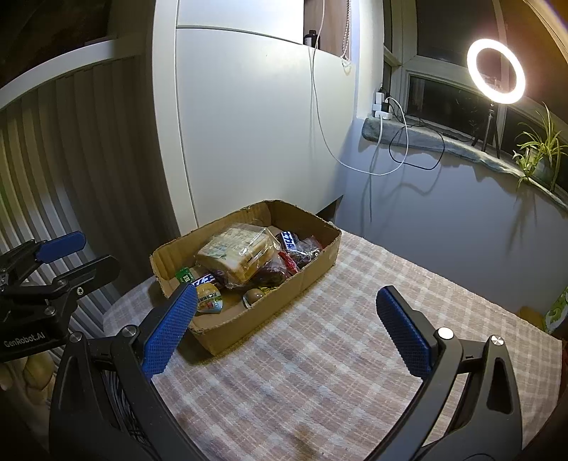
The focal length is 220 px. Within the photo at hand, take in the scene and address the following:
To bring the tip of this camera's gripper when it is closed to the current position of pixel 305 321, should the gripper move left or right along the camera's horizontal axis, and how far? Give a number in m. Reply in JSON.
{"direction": "right", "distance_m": 0.026}

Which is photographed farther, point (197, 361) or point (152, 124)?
point (152, 124)

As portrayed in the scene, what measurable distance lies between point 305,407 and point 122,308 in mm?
301

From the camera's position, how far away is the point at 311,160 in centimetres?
59.7

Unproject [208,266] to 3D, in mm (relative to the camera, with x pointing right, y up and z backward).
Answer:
(-115, -64, -311)

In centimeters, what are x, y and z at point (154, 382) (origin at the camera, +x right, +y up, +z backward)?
(-15.6, -19.0, -17.4)

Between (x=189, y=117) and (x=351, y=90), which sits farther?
(x=351, y=90)

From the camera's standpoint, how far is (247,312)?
0.217m

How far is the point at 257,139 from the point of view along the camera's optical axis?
41.8cm

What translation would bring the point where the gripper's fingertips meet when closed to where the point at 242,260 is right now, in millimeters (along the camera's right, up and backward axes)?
(-55, -9, -141)

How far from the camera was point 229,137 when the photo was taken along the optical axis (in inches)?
14.33

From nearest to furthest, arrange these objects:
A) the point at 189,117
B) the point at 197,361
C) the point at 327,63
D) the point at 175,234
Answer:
1. the point at 197,361
2. the point at 189,117
3. the point at 175,234
4. the point at 327,63

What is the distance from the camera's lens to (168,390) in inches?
6.64

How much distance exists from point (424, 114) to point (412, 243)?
942 mm

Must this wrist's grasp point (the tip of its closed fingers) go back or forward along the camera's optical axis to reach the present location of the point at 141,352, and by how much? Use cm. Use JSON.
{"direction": "back", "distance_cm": 7.4}

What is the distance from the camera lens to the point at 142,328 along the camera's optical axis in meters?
0.065

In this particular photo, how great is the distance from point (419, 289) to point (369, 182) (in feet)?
1.797

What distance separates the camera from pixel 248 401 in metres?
0.174

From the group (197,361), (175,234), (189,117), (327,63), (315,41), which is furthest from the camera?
(315,41)

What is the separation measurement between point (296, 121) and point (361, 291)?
402mm

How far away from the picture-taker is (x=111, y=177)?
314 millimetres

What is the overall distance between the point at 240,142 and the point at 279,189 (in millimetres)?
178

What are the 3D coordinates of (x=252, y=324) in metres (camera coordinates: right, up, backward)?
(-0.039, -0.121, -0.242)

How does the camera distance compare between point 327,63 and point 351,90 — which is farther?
point 351,90

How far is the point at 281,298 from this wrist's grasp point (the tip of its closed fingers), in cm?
14.6

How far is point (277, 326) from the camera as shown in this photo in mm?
262

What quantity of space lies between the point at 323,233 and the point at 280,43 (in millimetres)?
398
